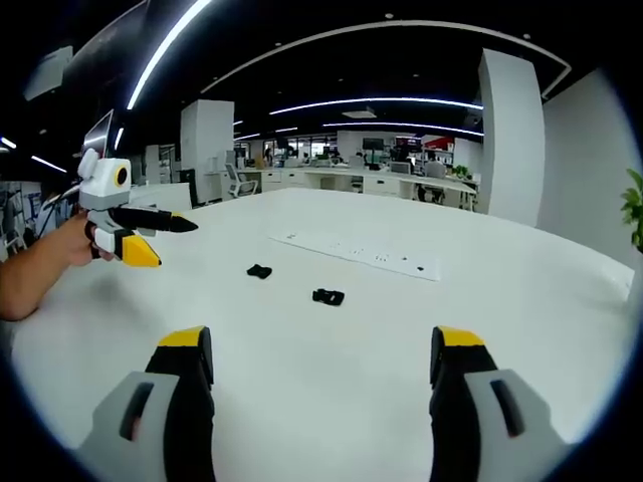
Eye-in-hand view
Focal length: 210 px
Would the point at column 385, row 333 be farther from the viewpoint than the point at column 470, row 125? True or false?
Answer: false
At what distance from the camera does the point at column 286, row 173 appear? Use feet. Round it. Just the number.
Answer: 9
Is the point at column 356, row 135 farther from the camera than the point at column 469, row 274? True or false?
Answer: true
